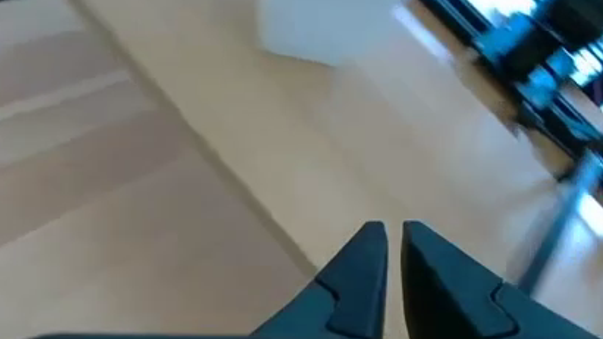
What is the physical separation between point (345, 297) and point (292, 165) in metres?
0.171

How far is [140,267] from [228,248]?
0.205 ft

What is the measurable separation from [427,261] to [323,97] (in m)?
0.199

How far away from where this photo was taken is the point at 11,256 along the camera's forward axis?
0.998ft

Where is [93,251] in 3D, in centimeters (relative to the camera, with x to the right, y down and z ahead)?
(-13.5, 5.3, 32.4)

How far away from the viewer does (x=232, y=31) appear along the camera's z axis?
0.271 meters

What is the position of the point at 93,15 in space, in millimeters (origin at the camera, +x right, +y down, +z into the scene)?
(-103, -77, 244)

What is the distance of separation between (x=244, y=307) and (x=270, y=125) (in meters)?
0.156

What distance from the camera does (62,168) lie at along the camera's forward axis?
345 millimetres

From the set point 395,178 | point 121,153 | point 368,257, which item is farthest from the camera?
point 121,153

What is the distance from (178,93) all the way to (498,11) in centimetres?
66.7

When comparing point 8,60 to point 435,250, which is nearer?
point 435,250

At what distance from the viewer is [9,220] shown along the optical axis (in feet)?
1.031

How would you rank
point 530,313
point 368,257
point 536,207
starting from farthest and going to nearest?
point 536,207 > point 368,257 > point 530,313

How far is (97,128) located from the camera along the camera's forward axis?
1.216 feet

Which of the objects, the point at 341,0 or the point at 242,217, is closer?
the point at 341,0

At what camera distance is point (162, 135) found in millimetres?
389

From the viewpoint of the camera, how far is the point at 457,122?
31.1cm

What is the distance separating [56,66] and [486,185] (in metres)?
0.332

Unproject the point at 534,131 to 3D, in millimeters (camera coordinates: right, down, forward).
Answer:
(318, -52, 618)

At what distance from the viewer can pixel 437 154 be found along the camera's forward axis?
0.939ft

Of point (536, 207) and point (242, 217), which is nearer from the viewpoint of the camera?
point (536, 207)

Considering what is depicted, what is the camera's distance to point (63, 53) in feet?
1.291
